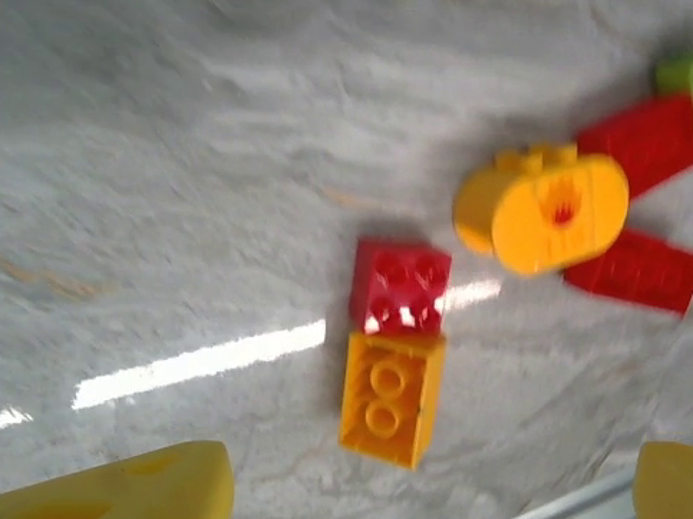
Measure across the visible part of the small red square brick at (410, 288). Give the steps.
True size ~ 3.4 cm
Endpoints: (353, 281), (444, 293)
Size in pixels = sqrt((444 - 353)**2 + (293 - 281)**2) = 92 px
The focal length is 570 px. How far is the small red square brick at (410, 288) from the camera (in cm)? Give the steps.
Distance = focal length * true size / size in pixels = 570 * 3.4 / 92 = 21.1 cm
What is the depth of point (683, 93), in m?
0.234
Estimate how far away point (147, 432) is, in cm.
20.1
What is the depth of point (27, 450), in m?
0.186
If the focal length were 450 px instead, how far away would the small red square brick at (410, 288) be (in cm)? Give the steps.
Distance = focal length * true size / size in pixels = 450 * 3.4 / 92 = 16.6 cm
